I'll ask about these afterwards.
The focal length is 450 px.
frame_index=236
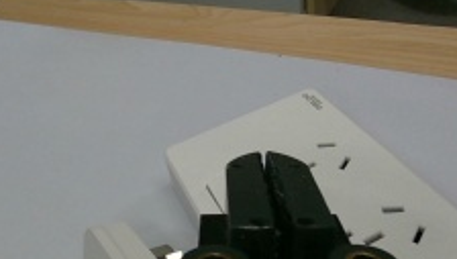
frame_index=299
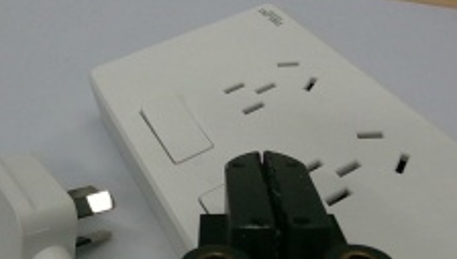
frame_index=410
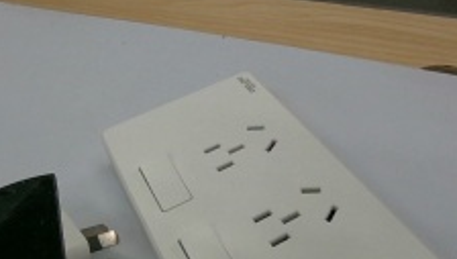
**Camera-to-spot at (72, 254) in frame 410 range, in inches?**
6.3 in

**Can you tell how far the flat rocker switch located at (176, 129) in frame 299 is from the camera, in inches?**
5.7 in

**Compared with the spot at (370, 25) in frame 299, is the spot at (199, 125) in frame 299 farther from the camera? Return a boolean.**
false

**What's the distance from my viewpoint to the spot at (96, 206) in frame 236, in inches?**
8.9 in

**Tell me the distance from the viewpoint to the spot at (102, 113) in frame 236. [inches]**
11.4 in

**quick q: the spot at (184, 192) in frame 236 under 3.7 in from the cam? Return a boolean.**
false

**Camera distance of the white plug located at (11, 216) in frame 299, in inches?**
4.4 in

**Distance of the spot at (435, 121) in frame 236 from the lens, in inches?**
9.3 in

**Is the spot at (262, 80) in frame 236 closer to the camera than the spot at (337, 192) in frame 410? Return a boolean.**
false

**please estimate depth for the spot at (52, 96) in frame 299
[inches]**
8.0 in

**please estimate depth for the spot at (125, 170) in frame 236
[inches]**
9.6 in

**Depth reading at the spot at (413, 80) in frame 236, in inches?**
10.5 in

